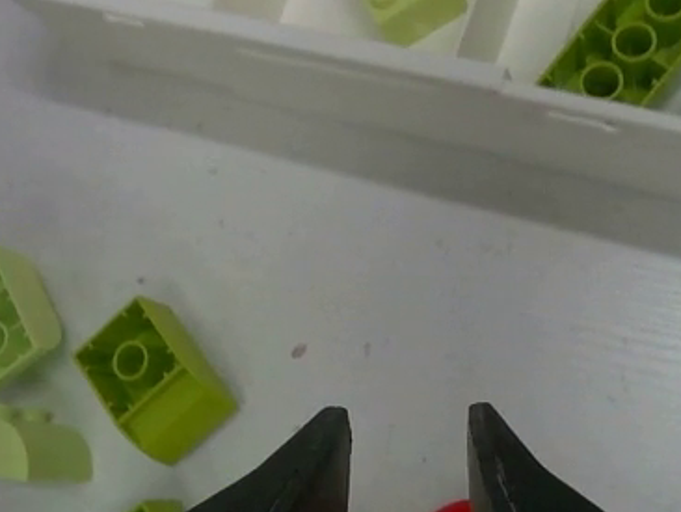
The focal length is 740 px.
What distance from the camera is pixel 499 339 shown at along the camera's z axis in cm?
23.2

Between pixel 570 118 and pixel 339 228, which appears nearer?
pixel 570 118

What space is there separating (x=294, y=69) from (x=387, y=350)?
93 mm

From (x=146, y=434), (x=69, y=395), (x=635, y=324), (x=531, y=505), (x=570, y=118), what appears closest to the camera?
(x=531, y=505)

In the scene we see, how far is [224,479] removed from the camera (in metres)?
0.251

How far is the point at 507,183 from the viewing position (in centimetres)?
24.6

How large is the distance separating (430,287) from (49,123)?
0.583 feet

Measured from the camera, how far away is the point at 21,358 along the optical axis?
0.266 meters

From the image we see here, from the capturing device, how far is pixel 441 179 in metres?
0.254

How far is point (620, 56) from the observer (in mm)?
218

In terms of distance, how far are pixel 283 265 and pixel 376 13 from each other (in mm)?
90

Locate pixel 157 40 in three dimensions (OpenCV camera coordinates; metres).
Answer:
(-0.059, -0.070, 0.255)

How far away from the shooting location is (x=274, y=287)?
26.5 centimetres

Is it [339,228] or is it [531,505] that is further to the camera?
[339,228]

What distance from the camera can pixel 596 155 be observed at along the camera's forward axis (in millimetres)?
210

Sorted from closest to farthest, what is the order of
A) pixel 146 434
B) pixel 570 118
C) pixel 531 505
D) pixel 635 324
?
pixel 531 505, pixel 570 118, pixel 635 324, pixel 146 434

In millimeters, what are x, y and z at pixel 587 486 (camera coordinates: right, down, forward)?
(74, 69, 210)

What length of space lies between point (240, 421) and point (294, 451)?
0.146 m

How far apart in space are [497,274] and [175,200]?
0.127m

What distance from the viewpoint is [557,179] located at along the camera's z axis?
0.786 ft

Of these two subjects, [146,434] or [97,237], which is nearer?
[146,434]

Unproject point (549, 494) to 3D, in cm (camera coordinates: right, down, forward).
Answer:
(2.7, 3.1, 9.1)

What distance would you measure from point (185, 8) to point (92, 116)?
0.103 meters
